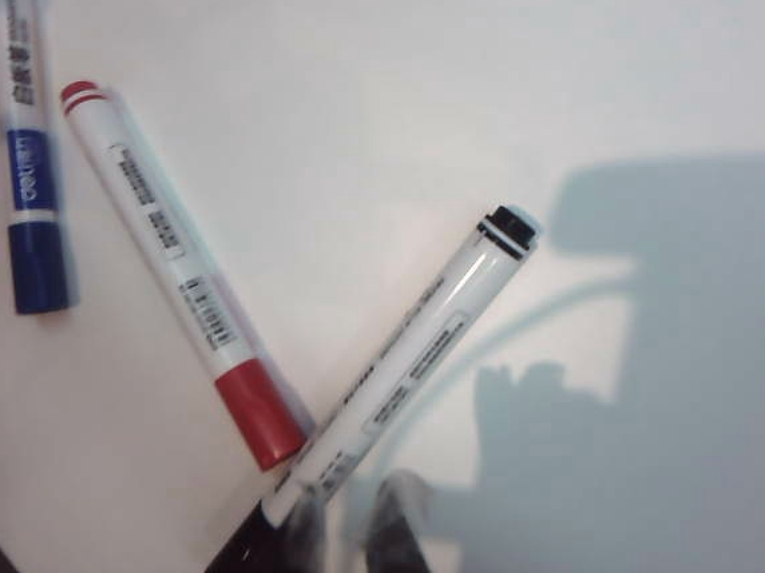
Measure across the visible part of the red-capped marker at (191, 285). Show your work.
Real span ≈ 14.6 cm
Edge pixels: (78, 81), (287, 457)
Span in pixels = sqrt((287 - 78)^2 + (457 - 81)^2) = 430 px
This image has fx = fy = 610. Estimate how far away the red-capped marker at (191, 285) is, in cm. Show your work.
Distance from the camera = focal length * real span / span in pixels = 610 * 14.6 / 430 = 20.7 cm
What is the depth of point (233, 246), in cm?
20.5
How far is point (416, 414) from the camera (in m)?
0.185
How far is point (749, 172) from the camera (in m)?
0.162
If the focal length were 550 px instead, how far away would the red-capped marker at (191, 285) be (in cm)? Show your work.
Distance from the camera = focal length * real span / span in pixels = 550 * 14.6 / 430 = 18.7 cm
